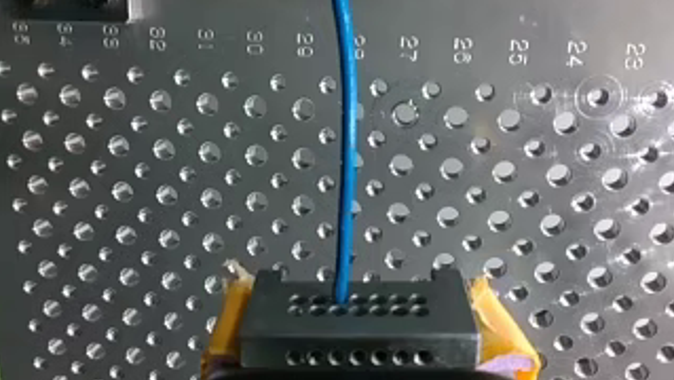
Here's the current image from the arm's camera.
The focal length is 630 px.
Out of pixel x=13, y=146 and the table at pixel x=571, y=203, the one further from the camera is pixel x=13, y=146.
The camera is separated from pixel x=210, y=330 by 11.4 inches.
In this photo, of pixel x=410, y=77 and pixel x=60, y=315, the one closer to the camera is pixel x=410, y=77.
